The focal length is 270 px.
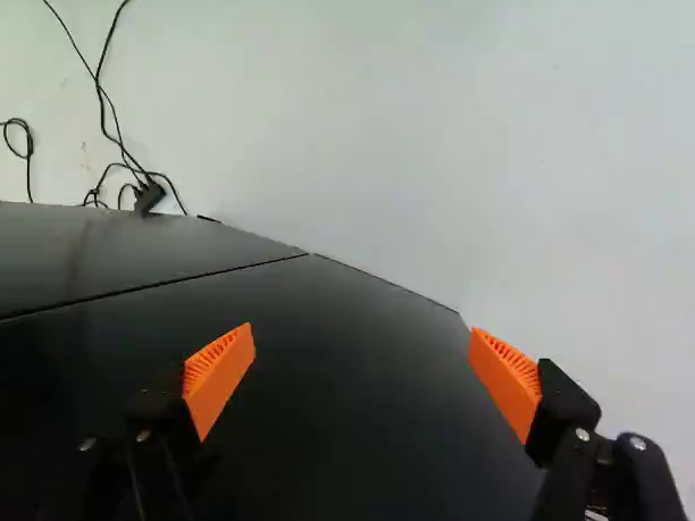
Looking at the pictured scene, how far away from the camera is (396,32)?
0.74m

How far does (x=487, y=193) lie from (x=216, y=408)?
77.8 cm

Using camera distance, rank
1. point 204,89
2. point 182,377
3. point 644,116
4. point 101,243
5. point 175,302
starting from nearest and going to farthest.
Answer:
point 182,377 → point 175,302 → point 101,243 → point 644,116 → point 204,89

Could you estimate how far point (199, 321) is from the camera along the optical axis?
276mm

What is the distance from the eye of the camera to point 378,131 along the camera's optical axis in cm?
77.5

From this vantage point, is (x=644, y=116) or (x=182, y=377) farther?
(x=644, y=116)

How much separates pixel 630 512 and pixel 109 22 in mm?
1501

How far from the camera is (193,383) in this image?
0.415 feet

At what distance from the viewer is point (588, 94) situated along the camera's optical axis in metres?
0.65

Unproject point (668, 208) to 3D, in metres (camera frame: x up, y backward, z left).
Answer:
(0.133, -0.624, -0.810)

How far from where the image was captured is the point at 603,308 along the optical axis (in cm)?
66.9

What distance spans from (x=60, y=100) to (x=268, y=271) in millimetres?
1158

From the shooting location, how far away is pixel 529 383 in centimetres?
12.0

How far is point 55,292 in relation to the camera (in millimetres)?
247

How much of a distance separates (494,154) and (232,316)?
74.1 cm

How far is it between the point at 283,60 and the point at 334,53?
15.2cm

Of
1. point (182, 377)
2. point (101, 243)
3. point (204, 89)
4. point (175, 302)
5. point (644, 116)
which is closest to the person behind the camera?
point (182, 377)

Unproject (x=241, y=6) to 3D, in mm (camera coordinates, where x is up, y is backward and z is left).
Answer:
(742, -832, 309)

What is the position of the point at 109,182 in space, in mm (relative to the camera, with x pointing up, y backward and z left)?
(268, -990, 819)

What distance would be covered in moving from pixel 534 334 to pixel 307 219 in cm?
73.0

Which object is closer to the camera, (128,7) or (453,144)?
(453,144)

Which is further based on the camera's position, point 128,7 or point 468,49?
point 128,7

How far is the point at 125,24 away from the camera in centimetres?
92.3
